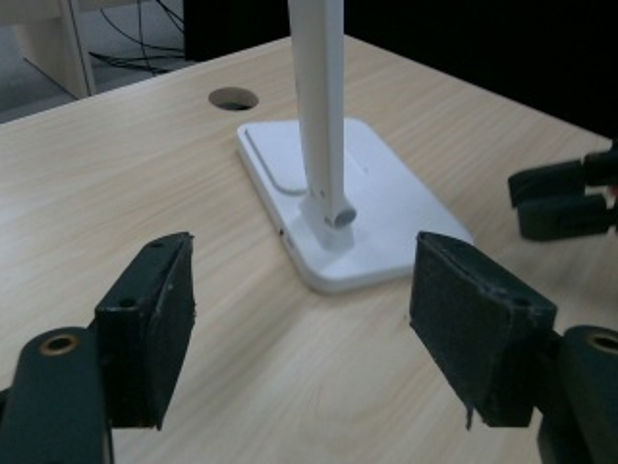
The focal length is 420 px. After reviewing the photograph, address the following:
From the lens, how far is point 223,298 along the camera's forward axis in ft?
0.787

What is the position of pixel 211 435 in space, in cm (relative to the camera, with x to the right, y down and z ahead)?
(-4.4, 9.2, 18.5)

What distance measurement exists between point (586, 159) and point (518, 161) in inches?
5.25

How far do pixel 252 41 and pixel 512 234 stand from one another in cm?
135.5

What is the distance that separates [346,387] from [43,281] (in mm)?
180

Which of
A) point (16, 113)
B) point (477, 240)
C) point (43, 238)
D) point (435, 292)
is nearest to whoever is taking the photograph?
point (435, 292)

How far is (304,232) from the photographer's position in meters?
0.266

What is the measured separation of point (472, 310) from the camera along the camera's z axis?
3.17 inches

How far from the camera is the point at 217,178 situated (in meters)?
0.318

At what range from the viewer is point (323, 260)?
0.252 m

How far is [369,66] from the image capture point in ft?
1.687

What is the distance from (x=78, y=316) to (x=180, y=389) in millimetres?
72

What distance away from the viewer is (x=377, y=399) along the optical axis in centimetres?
21.2

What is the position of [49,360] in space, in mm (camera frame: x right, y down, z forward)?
(-39, 20, 60)

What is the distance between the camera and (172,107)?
386 mm

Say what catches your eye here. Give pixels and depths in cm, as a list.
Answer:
- post (319,107): 20.5 cm

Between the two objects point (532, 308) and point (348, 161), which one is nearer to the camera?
point (532, 308)

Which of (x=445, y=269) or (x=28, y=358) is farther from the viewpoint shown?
(x=445, y=269)
